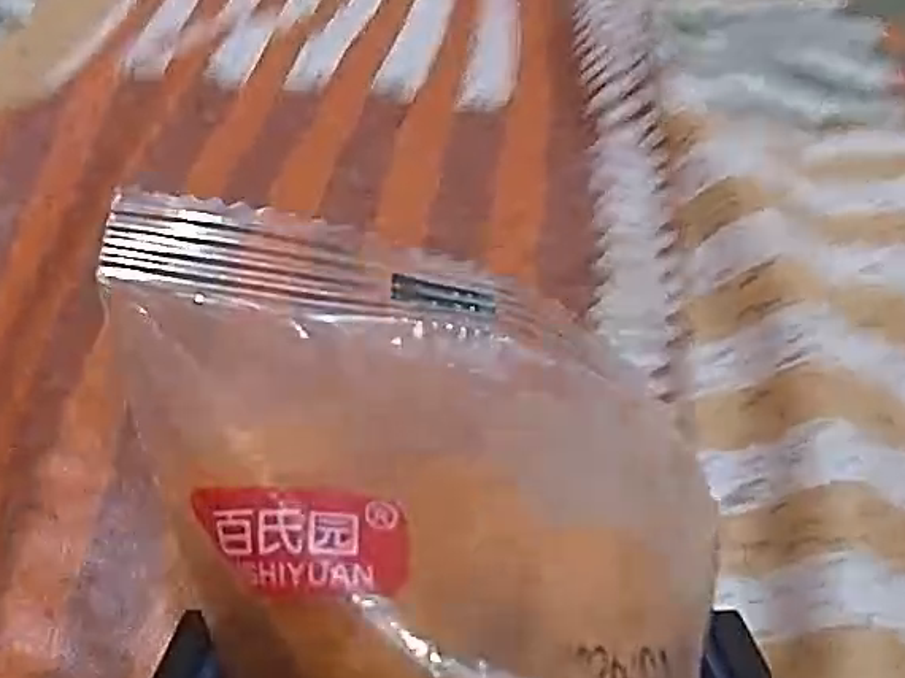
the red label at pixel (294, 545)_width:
1.1 cm.
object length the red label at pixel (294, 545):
2.1 cm.
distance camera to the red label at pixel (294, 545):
9.8 cm.
